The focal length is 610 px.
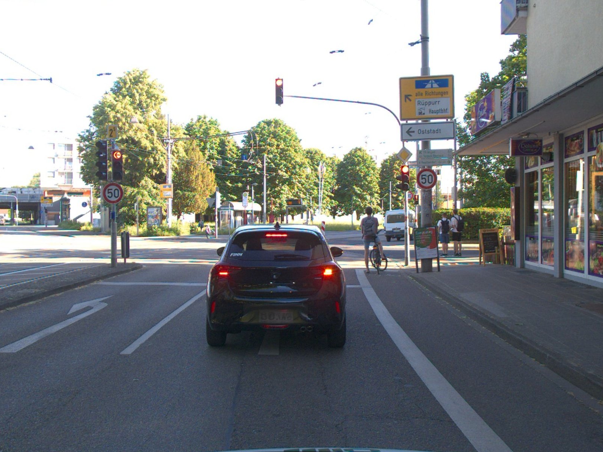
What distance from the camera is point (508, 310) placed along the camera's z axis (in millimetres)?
9361

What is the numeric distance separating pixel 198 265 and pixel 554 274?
1065cm

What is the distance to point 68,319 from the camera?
9030 millimetres

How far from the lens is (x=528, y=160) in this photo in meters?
16.6

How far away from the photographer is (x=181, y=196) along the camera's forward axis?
62226mm

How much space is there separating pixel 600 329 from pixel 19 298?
909cm

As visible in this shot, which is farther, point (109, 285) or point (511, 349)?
point (109, 285)

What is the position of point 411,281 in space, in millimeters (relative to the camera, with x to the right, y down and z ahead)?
(2767, 1327, 15300)

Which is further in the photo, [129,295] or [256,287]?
[129,295]

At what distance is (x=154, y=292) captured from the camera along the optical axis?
41.3 feet

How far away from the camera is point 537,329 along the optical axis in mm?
7894

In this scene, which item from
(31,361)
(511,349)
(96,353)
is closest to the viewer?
(31,361)

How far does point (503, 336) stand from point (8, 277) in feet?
42.6

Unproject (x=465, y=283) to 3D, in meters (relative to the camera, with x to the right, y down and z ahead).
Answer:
(3.59, 1.20, 13.33)

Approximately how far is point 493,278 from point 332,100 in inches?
362

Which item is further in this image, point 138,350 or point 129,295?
point 129,295

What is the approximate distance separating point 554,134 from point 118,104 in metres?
48.4

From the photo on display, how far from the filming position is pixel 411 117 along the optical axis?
690 inches

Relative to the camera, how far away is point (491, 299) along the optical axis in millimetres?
10635

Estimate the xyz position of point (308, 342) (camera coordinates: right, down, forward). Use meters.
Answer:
(0.09, 1.37, 7.47)

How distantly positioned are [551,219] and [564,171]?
6.37ft

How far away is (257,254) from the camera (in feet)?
23.2

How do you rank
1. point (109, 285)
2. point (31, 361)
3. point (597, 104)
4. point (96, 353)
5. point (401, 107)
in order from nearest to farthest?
1. point (31, 361)
2. point (96, 353)
3. point (597, 104)
4. point (109, 285)
5. point (401, 107)
